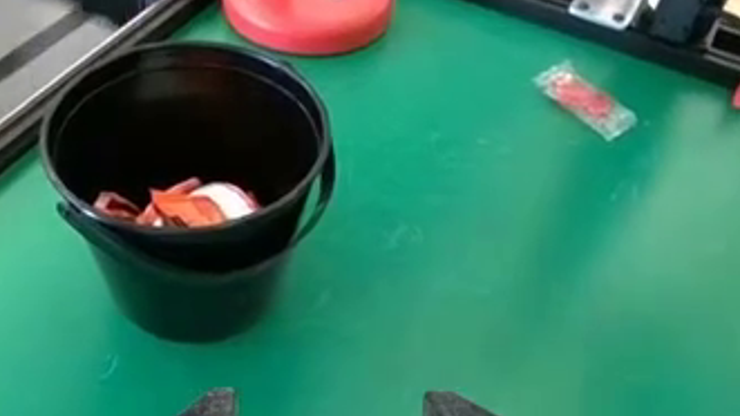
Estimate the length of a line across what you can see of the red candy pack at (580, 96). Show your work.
Actual span ≈ 8.5 cm
Endpoints: (545, 69), (625, 131)
Span in the image = √((625 − 545)² + (131 − 69)²) = 101 px
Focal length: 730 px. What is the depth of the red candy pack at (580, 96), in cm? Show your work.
Depth = focal length × actual span / span in the image = 730 × 8.5 / 101 = 61.4 cm
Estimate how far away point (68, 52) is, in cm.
201.4
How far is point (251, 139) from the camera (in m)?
0.44
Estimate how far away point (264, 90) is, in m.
0.42
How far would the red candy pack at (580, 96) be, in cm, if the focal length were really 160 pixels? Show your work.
Depth = focal length × actual span / span in the image = 160 × 8.5 / 101 = 13.5 cm
